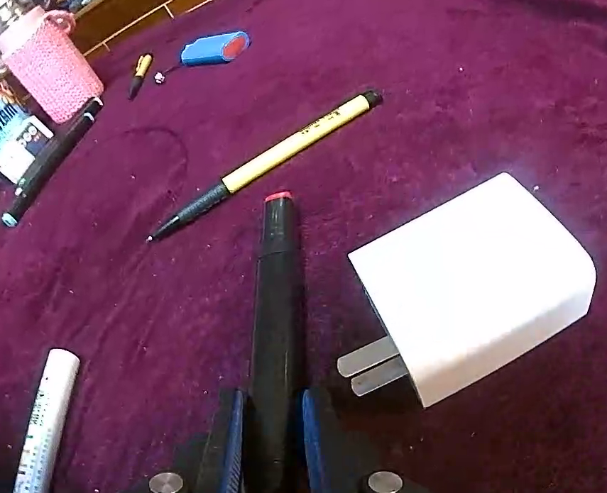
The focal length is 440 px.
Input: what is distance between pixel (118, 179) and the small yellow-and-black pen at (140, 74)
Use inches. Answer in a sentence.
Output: The distance separating pixel (118, 179) and the small yellow-and-black pen at (140, 74) is roughly 8.5 in.
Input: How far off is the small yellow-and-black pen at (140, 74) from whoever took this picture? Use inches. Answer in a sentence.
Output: From the lens, the small yellow-and-black pen at (140, 74) is about 17.2 in away.
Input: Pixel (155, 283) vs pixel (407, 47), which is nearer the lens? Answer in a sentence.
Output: Of pixel (155, 283) and pixel (407, 47), the one in front from the camera's view is pixel (155, 283).
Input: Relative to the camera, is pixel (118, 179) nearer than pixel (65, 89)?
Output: yes
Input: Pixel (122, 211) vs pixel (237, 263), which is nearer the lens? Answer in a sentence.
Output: Between pixel (237, 263) and pixel (122, 211), the nearer to the camera turns out to be pixel (237, 263).
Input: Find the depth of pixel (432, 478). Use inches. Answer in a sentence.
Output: From the look of it, pixel (432, 478) is 3.9 in from the camera.
